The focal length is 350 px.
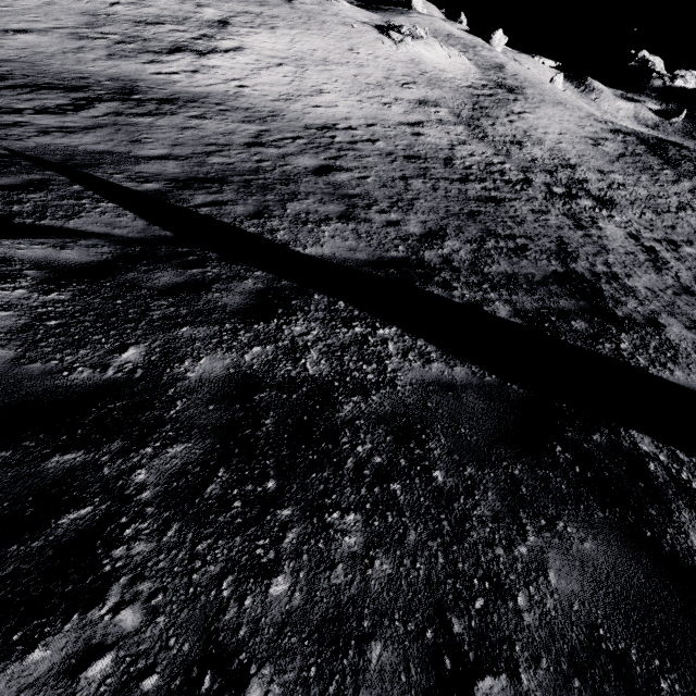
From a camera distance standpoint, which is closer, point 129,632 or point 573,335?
point 129,632

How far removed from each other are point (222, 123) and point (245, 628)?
16.7 meters

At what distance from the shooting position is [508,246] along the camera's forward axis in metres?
9.00

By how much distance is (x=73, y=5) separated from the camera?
2114 cm

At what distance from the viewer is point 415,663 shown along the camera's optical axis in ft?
4.58

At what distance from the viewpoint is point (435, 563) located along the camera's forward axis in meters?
1.80

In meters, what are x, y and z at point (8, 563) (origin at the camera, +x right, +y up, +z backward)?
(-1.40, -0.89, -1.44)

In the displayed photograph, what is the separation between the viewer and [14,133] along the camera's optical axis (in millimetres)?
9703

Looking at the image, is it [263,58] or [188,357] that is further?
[263,58]

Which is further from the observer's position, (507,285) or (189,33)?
(189,33)

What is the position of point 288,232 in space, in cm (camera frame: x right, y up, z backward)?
(-119, 232, -697)

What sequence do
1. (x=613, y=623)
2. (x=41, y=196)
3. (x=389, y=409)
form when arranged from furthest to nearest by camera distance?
(x=41, y=196) → (x=389, y=409) → (x=613, y=623)

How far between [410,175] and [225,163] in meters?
6.69

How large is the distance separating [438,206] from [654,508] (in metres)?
10.0

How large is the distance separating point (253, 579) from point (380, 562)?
61 cm

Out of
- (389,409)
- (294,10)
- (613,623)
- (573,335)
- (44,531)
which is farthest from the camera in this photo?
(294,10)

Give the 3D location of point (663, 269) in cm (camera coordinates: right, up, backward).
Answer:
(948, 236, -1044)

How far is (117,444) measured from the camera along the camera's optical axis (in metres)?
2.10

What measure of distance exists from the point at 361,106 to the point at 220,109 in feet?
30.3

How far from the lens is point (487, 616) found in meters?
1.62

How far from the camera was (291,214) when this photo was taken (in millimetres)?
7766

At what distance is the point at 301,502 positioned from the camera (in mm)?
1978

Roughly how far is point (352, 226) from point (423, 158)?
1019 centimetres
